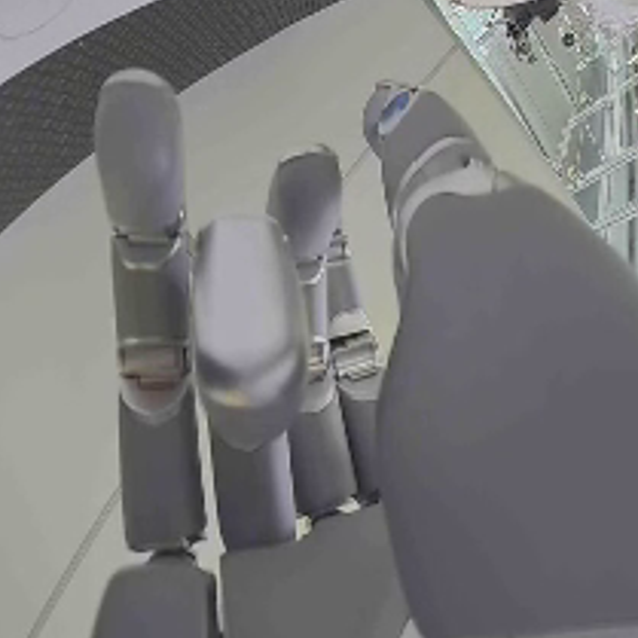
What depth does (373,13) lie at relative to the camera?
3.240ft

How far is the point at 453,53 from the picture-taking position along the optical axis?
1.104m

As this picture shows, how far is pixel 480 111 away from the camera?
1105 millimetres

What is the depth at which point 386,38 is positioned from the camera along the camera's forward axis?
1.003 metres

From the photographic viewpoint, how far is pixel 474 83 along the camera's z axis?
3.658 feet

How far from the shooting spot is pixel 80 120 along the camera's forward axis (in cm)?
27.2

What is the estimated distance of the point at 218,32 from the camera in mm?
345
